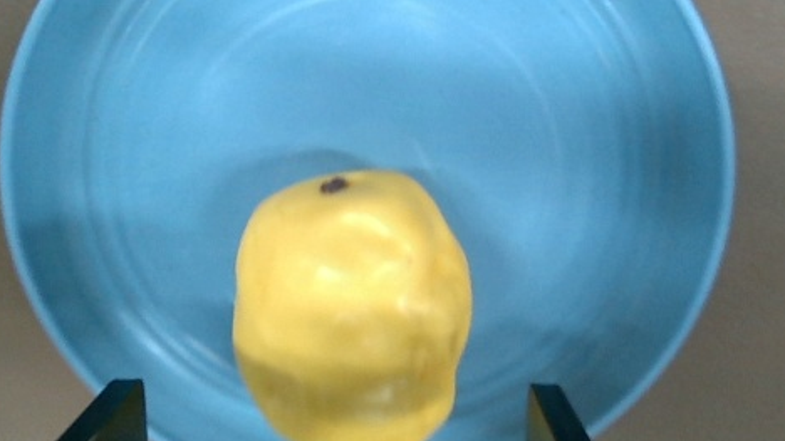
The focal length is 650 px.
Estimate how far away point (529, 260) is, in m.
0.199
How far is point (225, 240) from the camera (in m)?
0.197
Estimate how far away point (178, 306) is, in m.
0.201
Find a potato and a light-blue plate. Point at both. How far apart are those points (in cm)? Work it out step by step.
Potato: pixel (353, 321), depth ~ 15.4 cm
Light-blue plate: pixel (515, 7), depth ~ 17.8 cm
Gap in the image plane ~ 9.1 cm
Depth gap = 17.8 - 15.4 = 2.4 cm
Total distance = sqrt(gap in the image plane**2 + depth gap**2) = sqrt(9.1**2 + 2.4**2) = 9.4 cm
